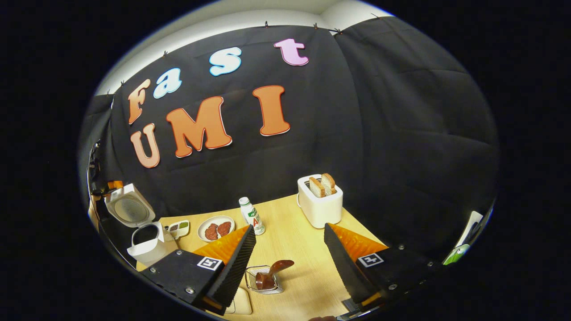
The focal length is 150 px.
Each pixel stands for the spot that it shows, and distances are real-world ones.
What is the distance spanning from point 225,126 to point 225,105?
12.5cm

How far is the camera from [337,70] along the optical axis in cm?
67.1

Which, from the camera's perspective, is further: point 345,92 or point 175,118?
point 345,92

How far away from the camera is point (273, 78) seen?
25.07 inches

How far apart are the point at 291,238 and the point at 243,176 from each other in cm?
46.2

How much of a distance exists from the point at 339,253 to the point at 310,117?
0.756m

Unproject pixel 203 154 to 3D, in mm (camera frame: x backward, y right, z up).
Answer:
(-686, -456, 56)

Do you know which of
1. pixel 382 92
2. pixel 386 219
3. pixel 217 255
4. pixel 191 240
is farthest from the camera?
pixel 386 219

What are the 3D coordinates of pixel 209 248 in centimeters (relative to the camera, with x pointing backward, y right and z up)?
(-8.4, -6.3, -7.9)

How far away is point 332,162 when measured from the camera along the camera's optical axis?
0.853m

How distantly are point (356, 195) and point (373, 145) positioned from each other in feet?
1.525

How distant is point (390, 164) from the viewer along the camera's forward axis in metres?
0.652

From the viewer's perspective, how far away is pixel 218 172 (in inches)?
29.01

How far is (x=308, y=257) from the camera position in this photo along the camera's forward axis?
0.371 metres

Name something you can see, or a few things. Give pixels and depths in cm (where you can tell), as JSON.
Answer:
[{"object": "hinged lid", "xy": [132, 209]}, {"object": "small wire chopstick holder", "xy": [264, 280]}, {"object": "light wooden table", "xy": [303, 249], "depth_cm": 40.8}]

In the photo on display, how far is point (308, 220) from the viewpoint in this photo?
0.558m

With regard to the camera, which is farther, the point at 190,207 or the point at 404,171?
the point at 190,207

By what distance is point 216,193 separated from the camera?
0.769 metres
